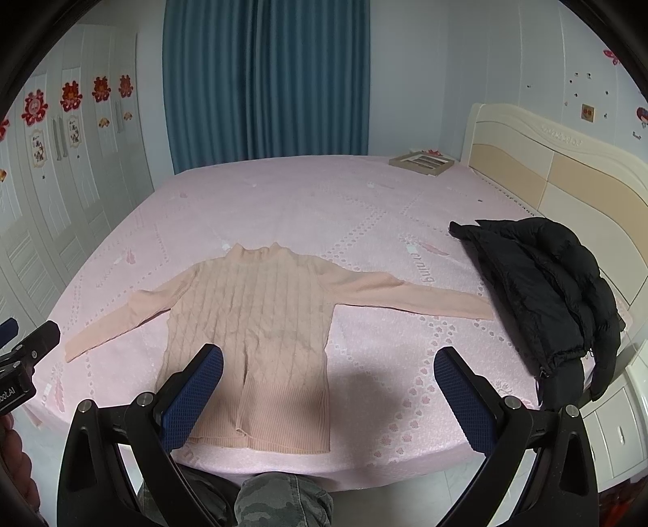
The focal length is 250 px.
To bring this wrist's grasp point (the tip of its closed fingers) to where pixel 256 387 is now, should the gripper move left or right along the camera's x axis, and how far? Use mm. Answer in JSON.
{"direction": "left", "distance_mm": 115}

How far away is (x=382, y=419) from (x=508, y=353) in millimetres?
307

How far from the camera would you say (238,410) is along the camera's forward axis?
320 millimetres

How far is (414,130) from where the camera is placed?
1968 mm

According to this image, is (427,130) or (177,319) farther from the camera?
(427,130)

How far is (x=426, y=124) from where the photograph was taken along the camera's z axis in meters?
1.928

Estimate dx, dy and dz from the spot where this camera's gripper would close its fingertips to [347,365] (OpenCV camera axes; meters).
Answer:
(0.031, 0.116, 0.280)

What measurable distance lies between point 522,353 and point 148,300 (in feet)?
2.810

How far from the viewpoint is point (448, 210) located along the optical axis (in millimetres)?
920

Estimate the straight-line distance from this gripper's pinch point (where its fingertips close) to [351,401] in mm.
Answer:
278

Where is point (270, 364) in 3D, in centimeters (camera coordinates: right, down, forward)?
(-9.7, 14.7, 39.6)

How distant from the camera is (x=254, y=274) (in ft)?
1.908

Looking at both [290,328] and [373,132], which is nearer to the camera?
[290,328]

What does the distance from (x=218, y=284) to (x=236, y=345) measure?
0.627 ft

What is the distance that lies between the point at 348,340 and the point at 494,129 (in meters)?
1.643

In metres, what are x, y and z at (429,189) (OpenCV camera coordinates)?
(0.485, -0.415, 1.085)

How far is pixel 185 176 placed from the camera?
1.368m

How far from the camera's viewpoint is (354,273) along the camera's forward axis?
0.576 m

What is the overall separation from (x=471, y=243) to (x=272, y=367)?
70.8 centimetres

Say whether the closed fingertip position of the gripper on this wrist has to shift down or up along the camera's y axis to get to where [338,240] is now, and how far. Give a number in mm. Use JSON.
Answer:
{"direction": "up", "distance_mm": 140}

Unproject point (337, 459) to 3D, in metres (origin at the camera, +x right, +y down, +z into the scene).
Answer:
(0.012, 0.255, 0.281)

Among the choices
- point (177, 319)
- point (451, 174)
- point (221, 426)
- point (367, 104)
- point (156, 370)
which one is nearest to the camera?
point (221, 426)

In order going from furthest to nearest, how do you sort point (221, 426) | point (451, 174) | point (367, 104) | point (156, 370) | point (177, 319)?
point (367, 104)
point (451, 174)
point (177, 319)
point (156, 370)
point (221, 426)

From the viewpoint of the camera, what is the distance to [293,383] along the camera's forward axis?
0.374 m

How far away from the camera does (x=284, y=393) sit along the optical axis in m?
0.357

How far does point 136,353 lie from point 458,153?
93.46 inches

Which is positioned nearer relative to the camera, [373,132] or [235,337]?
[235,337]
